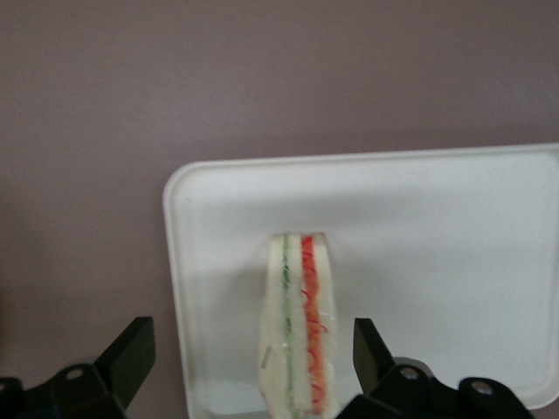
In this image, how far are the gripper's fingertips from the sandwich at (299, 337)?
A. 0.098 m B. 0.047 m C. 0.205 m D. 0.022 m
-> A.
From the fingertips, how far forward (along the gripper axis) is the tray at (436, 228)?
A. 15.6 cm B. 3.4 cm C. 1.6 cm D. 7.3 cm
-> A.
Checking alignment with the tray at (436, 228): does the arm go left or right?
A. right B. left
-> A.
